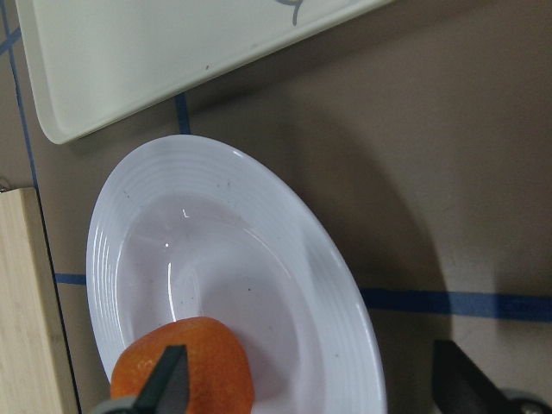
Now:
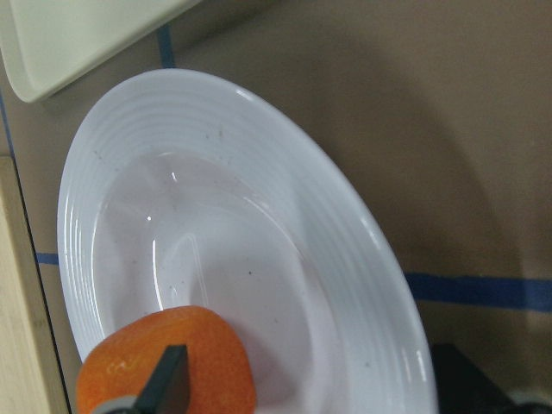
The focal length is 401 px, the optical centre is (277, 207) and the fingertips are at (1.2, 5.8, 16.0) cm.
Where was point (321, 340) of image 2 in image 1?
[305, 342]
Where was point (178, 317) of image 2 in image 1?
[192, 325]
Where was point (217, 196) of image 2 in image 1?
[223, 228]
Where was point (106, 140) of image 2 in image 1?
[134, 183]
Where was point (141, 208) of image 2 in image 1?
[159, 237]
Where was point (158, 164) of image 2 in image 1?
[175, 203]
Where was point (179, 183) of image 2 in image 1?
[192, 218]
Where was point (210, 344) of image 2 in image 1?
[218, 346]
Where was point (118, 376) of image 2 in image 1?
[147, 370]
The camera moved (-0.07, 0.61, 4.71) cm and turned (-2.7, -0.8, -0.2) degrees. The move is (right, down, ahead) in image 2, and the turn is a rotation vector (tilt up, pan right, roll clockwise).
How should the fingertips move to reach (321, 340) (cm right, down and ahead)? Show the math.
In image 1: (305, 342)
Lens distortion: small
With the camera's turn undone = (305, 342) rotated by (2.7, 0.8, 0.2) degrees = (310, 322)
Parallax in y = 322 - 340 = -18 px
Pixels from centre = 322 - 207 = 115 px
Depth = (focal length * move down - pixels from centre * move ahead) / parallax = (401 * 0.61 - 115 * 4.71) / (-18) = (244.61 - 541.65) / (-18) = -297.04 / (-18) = 16.5 cm
Right of the camera = (x - centre x) * depth / focal length = (321 - 277) * 16.5 / 401 = 1.8 cm
Down from the camera = (y - centre y) * depth / focal length = (340 - 207) * 16.5 / 401 = 5.5 cm
From the fingertips = (right, down, depth) - fingertips = (1.8, 5.5, 16.5) - (1.2, 5.8, 16.0) = (0.6, -0.3, 0.5) cm
Between the fingers? maybe
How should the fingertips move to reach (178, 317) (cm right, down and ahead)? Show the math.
In image 1: (192, 325)
Lens distortion: small
With the camera's turn undone = (192, 325) rotated by (2.7, 0.8, 0.2) degrees = (198, 304)
Parallax in x = 198 - 178 = 20 px
Pixels from centre = 198 - 277 = -79 px
Depth = (focal length * move right - pixels from centre * move ahead) / parallax = (401 * (-0.07) - (-79) * 4.71) / 20 = (-28.07 - (-372.09)) / 20 = 344.02 / 20 = 17.2 cm
Right of the camera = (x - centre x) * depth / focal length = (178 - 277) * 17.2 / 401 = -4.2 cm
Down from the camera = (y - centre y) * depth / focal length = (317 - 207) * 17.2 / 401 = 4.7 cm
From the fingertips = (right, down, depth) - fingertips = (-4.2, 4.7, 17.2) - (1.2, 5.8, 16.0) = (-5.4, -1.1, 1.2) cm
Between the fingers? no
